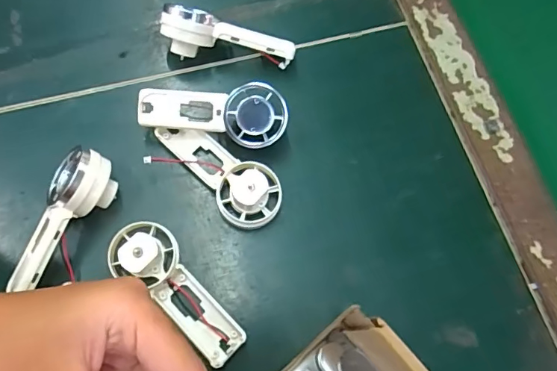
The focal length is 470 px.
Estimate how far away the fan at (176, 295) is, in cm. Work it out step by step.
Endpoints: (118, 231), (240, 348)
True span ≈ 9.6 cm
Span in the image = √((240 - 118)² + (348 - 231)²) = 169 px
Depth = focal length · true span / span in the image = 470 · 9.6 / 169 = 26.7 cm
